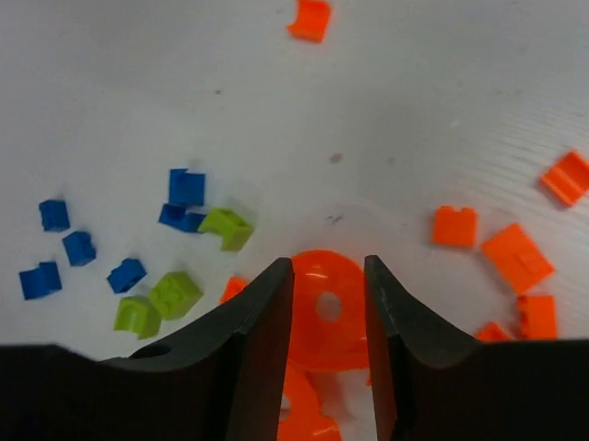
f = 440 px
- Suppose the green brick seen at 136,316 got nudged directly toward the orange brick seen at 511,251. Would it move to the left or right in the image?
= right
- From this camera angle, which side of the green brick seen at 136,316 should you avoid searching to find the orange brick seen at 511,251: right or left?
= left
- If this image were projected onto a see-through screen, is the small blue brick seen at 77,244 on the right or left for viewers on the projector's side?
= left
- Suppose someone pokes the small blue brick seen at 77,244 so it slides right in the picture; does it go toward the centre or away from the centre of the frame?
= toward the centre
